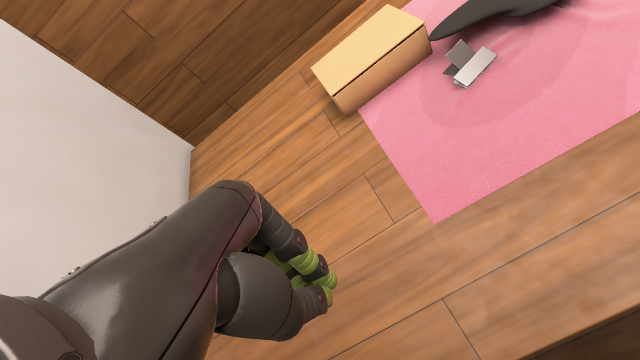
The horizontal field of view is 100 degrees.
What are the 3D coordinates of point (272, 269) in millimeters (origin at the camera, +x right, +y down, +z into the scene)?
(-19, 35, 105)

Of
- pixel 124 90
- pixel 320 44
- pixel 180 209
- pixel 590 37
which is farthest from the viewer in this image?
pixel 124 90

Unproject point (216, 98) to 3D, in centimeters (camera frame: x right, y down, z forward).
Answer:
(-58.0, -45.7, 150.1)

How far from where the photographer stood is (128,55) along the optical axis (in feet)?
4.090

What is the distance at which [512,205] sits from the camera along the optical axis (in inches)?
13.42

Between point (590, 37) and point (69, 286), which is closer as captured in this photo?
point (69, 286)

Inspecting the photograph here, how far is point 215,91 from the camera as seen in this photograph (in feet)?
4.836

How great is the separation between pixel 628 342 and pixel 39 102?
1554 millimetres

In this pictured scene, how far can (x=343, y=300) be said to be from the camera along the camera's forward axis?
15.71 inches

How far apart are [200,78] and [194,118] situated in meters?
0.242

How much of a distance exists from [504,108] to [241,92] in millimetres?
1384

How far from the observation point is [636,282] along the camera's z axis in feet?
0.834

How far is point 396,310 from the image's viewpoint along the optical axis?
35.4 centimetres

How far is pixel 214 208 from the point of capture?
0.350 feet

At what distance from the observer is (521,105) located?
1.304 ft

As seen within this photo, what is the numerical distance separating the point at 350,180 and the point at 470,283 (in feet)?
0.827

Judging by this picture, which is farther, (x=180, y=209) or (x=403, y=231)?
(x=403, y=231)

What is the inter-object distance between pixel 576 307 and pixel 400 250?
0.187 meters

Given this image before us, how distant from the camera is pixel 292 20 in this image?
53.32 inches

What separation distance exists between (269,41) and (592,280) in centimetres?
148.5

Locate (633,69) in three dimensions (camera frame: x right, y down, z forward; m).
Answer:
(0.400, -0.141, 0.342)

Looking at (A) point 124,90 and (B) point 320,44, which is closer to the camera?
(B) point 320,44

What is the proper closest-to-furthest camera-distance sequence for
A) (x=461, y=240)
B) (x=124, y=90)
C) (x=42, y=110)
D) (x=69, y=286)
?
(x=69, y=286)
(x=461, y=240)
(x=42, y=110)
(x=124, y=90)
